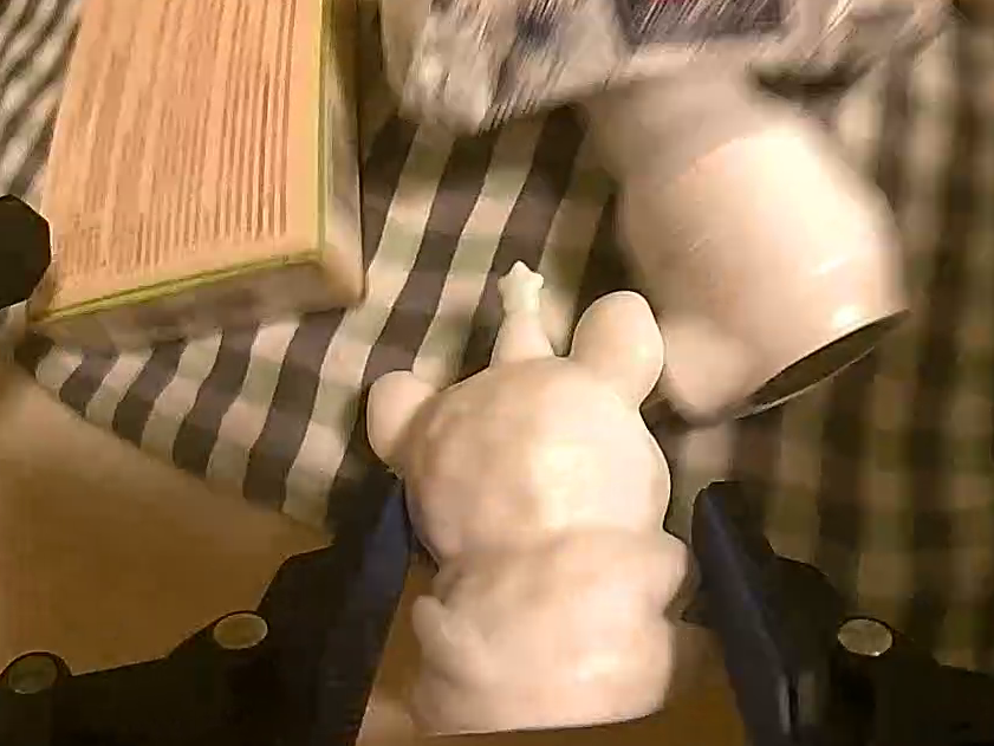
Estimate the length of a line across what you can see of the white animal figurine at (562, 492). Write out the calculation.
Real size ≈ 4.0 cm
Endpoints: (412, 511), (669, 480)
Size in pixels = √((669 - 412)² + (511 - 480)²) = 259 px
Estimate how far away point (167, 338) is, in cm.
13.4
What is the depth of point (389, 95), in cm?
15.3
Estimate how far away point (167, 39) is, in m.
0.132
